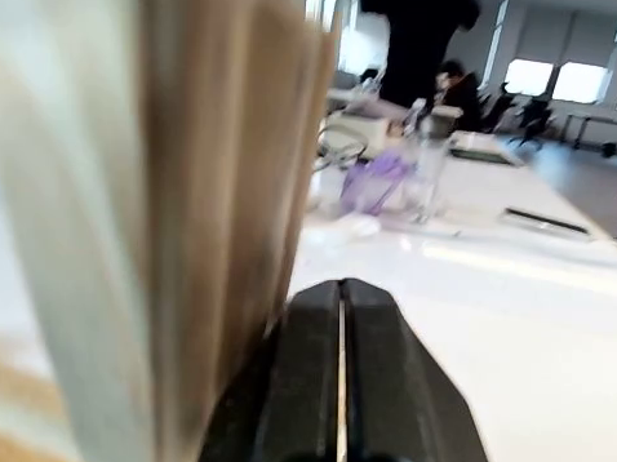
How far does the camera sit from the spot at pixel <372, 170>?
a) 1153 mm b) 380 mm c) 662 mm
c
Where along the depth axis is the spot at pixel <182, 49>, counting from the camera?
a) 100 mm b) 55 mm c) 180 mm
b
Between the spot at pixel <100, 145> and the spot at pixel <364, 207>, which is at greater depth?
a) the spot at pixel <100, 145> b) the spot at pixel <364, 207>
b
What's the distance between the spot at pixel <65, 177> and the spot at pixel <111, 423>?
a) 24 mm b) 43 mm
b
